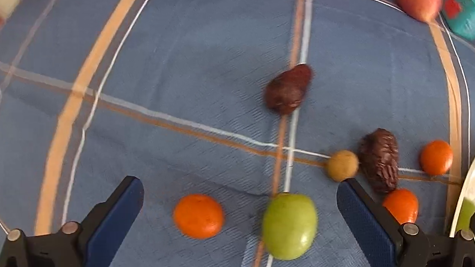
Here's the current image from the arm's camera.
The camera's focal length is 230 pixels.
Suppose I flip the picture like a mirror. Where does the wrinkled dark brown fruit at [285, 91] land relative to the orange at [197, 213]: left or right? left
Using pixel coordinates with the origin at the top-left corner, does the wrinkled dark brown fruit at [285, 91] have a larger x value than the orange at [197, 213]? yes
